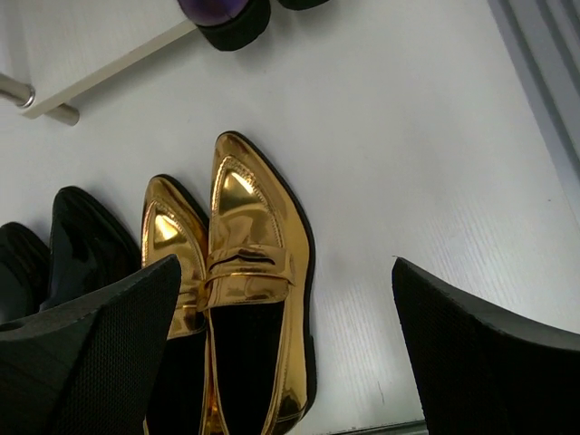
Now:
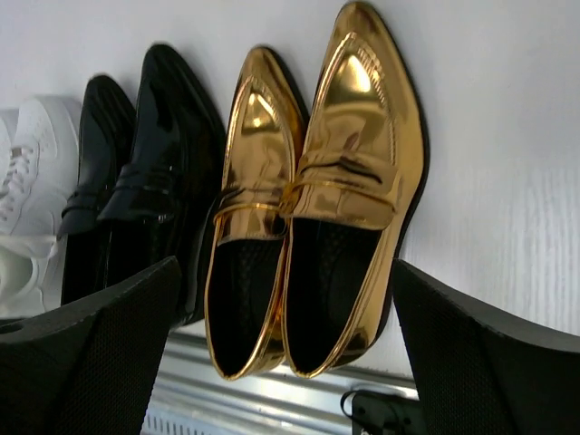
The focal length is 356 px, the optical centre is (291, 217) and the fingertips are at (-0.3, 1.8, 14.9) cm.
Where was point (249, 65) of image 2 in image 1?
[151, 192]
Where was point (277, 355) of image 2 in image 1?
out of view
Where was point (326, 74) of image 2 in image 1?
[215, 188]
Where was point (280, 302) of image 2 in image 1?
[213, 392]
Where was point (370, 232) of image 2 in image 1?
[275, 305]
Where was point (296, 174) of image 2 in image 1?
[206, 273]
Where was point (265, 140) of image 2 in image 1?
[175, 250]
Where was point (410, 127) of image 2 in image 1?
[290, 215]
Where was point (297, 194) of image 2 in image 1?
[209, 288]
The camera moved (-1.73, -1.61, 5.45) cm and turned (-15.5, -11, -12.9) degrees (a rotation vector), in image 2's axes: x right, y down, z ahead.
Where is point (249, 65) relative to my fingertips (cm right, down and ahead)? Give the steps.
Same point in image 1: (151, 192)
Lens distortion: small
Corrected for the turn = (151, 192) rotated by (15.5, 11, 12.9) degrees = (238, 71)
Disparity in x = 238 - 249 = -11 px
Pixels from centre = 238 - 291 = -53 px
Depth = (focal length * move right - pixels from centre * move ahead) / disparity = (356 * (-1.73) - (-53) * 5.45) / (-11) = (-615.88 - (-288.85)) / (-11) = -327.03 / (-11) = 29.7 cm
Right of the camera = (x - centre x) * depth / focal length = (249 - 291) * 29.7 / 356 = -3.5 cm
Down from the camera = (y - centre y) * depth / focal length = (65 - 217) * 29.7 / 356 = -12.7 cm
Offset = (right, down, depth) - fingertips = (-3.5, -12.7, 29.7) - (-0.3, 1.8, 14.9) = (-3.2, -14.5, 14.8) cm
Between the fingers? no
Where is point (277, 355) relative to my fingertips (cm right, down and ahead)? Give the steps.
Same point in image 1: out of view, so can't triangulate
Depth by eye: about 28.2 cm
Right of the camera = (x - centre x) * depth / focal length = (277 - 291) * 28.2 / 356 = -1.1 cm
Down from the camera = (y - centre y) * depth / focal length = (355 - 217) * 28.2 / 356 = 10.9 cm
Offset = (right, down, depth) - fingertips = (-1.1, 10.9, 28.2) - (-0.3, 1.8, 14.9) = (-0.8, 9.1, 13.3) cm
Between the fingers? no
